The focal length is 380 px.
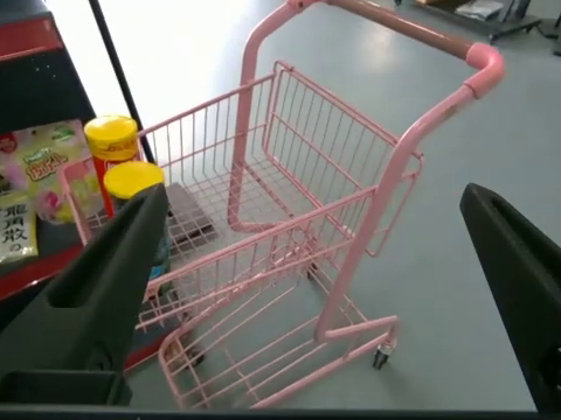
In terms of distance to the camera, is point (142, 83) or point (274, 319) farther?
point (142, 83)

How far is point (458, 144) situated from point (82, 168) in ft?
5.508

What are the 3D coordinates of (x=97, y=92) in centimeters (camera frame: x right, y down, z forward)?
(-102.0, -65.2, 212.0)

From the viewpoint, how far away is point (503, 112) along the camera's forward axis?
1992 mm

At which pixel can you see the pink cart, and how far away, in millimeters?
(365, 152), 1717 millimeters

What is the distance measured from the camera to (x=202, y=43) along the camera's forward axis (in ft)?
8.574

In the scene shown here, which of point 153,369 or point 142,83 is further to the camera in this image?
point 142,83

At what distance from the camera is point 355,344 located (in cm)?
109.0

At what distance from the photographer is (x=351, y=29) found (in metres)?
2.840

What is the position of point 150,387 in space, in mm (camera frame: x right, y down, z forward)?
(-352, 481, 1023)

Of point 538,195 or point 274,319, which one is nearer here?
point 274,319

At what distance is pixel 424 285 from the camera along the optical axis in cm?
125.5

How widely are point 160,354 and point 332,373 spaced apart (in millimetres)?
465

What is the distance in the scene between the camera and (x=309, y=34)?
2.830 meters

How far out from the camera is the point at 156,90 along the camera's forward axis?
2238 millimetres

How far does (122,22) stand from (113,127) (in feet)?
9.033

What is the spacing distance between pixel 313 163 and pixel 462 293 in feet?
2.592

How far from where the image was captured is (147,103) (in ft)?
7.047
